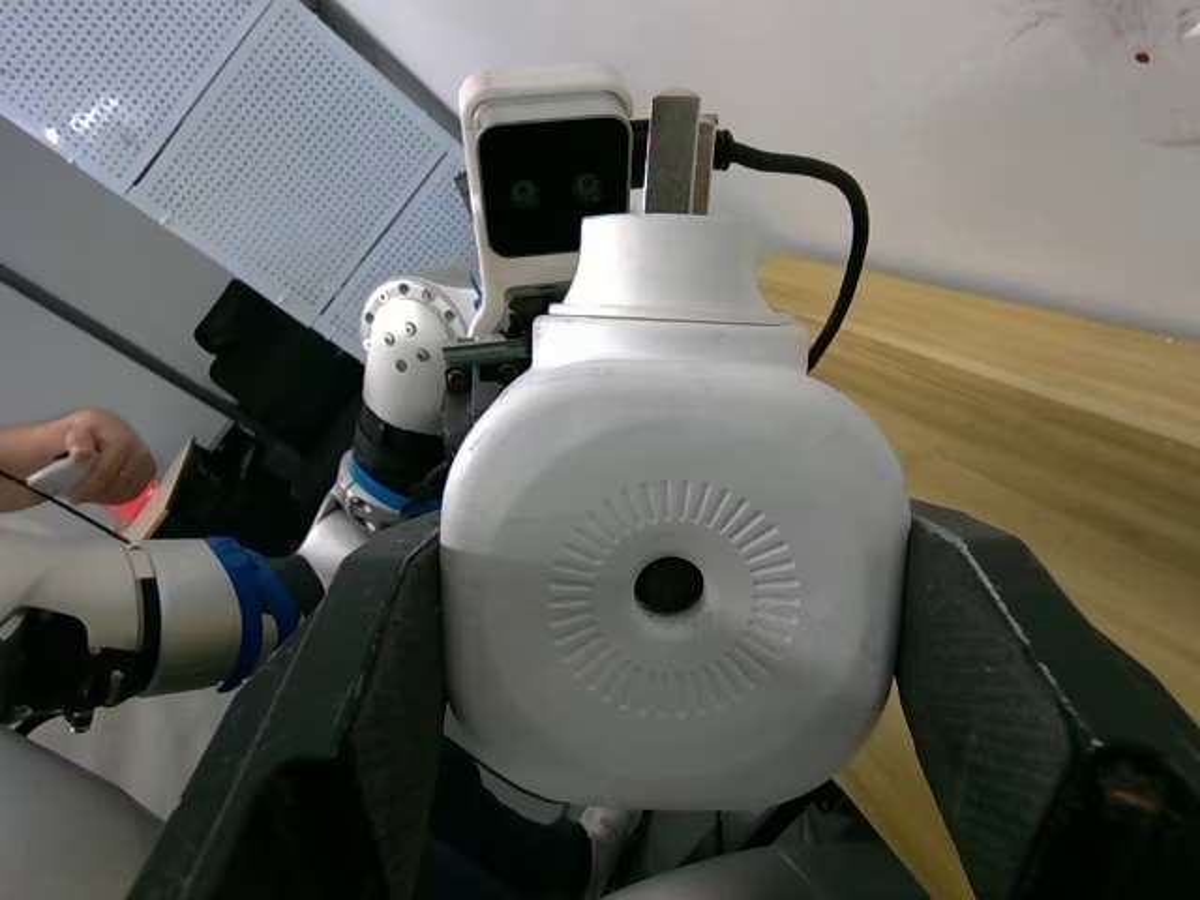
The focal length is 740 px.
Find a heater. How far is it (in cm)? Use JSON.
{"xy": [675, 563], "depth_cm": 9.1}
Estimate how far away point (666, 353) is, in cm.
9.2
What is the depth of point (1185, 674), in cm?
29.9
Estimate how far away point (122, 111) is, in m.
1.249
